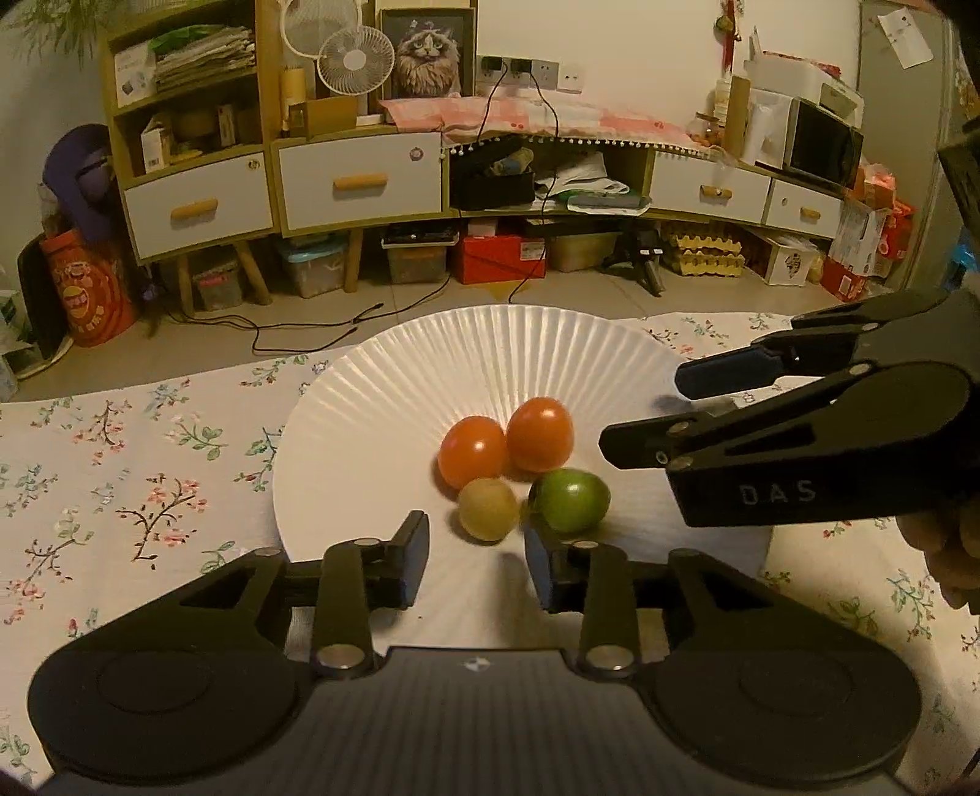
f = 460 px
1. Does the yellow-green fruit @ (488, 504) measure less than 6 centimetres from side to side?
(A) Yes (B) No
A
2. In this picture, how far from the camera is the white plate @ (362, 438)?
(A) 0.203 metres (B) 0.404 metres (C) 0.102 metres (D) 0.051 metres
A
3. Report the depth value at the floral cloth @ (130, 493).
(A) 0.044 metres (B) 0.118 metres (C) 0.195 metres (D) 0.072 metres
C
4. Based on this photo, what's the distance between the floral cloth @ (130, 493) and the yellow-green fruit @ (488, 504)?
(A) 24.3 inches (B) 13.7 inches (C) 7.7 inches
C
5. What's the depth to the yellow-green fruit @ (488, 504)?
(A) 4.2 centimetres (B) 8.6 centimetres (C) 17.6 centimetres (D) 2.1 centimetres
C
